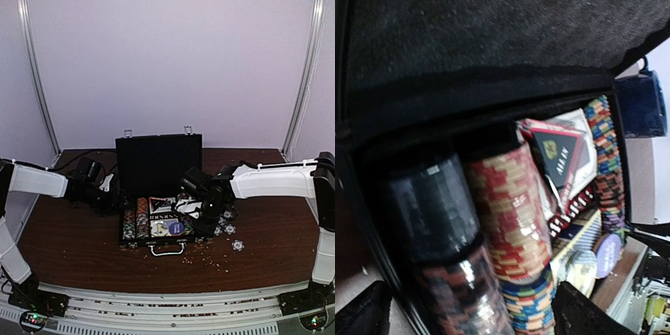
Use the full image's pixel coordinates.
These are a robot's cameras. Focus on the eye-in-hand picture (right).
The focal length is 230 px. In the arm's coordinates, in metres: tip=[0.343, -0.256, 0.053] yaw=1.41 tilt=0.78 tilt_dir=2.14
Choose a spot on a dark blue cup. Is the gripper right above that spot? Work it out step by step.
Dark blue cup: at (641, 105)
Going straight down, the gripper lands at: (472, 295)
Gap right in the image: about 0.232 m
Gap up in the image: about 0.144 m
Image right, in the arm's axes = (cos(yaw), sin(yaw)) = (cos(1.41), sin(1.41)) = (0.160, 0.987)
Image up, in the arm's axes = (-sin(yaw), cos(yaw)) = (-0.987, 0.160)
Move = gap right * image right + gap up * image up = 0.232 * (0.160, 0.987) + 0.144 * (-0.987, 0.160) = (-0.105, 0.252) m
Target = tip + move = (0.343, -0.256) + (-0.105, 0.252) = (0.238, -0.004) m
Distance to move = sqrt((-0.105)^2 + 0.252^2) = 0.273 m
Lined up (within 0.02 m)? 0.273 >= 0.02, so no
